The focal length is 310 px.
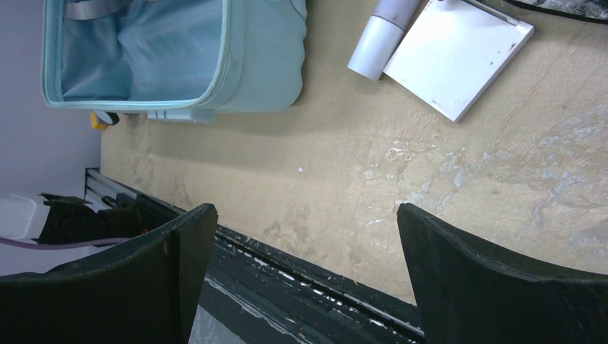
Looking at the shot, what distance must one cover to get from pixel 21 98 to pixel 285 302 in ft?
2.213

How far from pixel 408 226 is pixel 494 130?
14.2 cm

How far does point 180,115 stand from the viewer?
300 millimetres

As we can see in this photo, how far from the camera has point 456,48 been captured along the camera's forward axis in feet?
0.754

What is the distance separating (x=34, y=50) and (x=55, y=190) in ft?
0.975

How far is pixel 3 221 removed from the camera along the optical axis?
15.60 inches

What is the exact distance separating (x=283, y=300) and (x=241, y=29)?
28.0 cm

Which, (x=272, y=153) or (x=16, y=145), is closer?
(x=272, y=153)

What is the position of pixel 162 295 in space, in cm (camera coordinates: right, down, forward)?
(-4.5, 3.6, 9.5)

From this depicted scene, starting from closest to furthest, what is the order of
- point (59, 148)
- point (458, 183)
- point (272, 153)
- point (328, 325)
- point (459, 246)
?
1. point (459, 246)
2. point (458, 183)
3. point (328, 325)
4. point (272, 153)
5. point (59, 148)

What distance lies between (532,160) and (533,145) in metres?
0.011

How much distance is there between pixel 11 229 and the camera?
1.313ft

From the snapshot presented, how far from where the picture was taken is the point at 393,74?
0.259 m

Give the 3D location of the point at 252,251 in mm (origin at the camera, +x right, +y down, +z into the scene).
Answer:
(-72, 93, 389)

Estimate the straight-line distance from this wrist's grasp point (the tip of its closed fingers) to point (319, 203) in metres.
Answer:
0.176

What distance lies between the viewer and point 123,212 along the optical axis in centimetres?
52.4

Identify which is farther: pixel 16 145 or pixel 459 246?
pixel 16 145

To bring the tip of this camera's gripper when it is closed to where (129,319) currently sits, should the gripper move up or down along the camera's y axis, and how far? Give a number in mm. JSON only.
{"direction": "down", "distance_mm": 21}

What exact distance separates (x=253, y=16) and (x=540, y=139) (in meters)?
0.227

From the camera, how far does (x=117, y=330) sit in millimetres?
74

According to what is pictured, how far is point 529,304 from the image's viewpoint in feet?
0.200

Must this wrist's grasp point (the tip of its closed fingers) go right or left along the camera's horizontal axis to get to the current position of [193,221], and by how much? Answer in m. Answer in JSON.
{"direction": "left", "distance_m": 0.043}

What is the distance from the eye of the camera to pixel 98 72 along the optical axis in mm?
499

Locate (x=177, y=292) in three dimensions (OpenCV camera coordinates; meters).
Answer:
(-0.045, 0.039, 0.106)

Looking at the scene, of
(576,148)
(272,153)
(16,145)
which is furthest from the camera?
(16,145)

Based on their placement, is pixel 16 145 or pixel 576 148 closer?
pixel 576 148

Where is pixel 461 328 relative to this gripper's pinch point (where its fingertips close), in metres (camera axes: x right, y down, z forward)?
(0.045, 0.028, -0.061)
